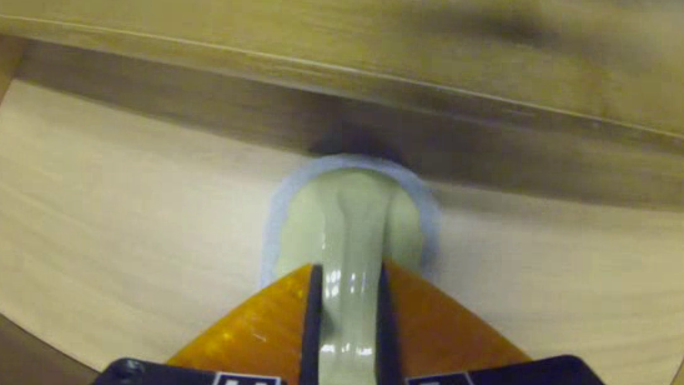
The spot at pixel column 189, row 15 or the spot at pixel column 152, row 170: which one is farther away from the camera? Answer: spot at pixel column 152, row 170
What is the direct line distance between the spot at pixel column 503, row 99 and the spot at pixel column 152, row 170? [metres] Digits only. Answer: 0.149
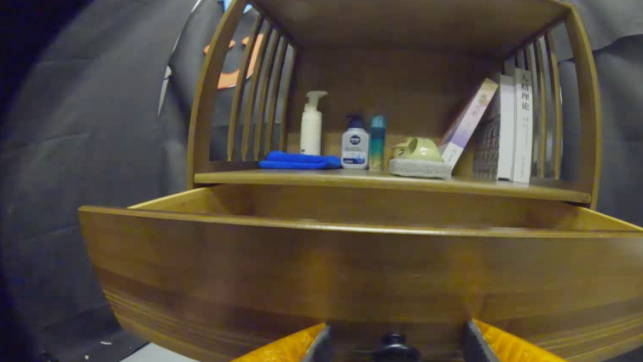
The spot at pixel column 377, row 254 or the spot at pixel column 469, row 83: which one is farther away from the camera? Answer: spot at pixel column 469, row 83
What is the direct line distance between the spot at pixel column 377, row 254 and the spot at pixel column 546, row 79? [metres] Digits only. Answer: 0.513
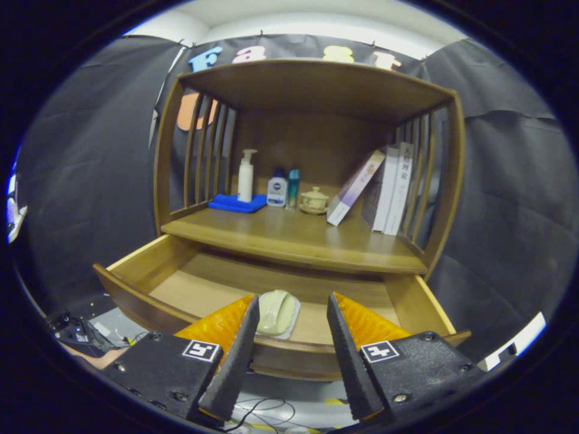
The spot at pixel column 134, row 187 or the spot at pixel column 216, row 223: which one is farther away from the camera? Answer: spot at pixel column 134, row 187
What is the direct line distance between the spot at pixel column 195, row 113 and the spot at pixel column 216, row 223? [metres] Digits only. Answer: 0.318
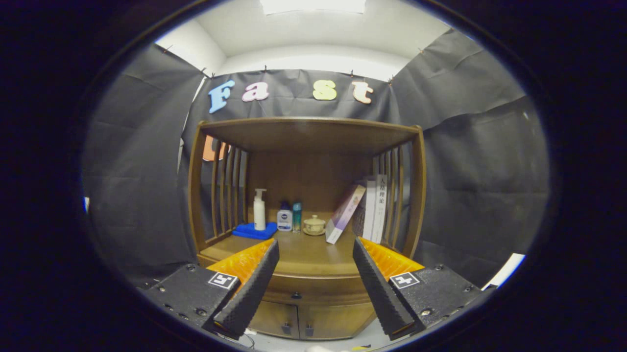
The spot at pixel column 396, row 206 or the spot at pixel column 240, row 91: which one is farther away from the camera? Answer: spot at pixel column 240, row 91
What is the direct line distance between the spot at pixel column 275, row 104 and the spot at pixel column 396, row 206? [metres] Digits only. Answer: 1.169
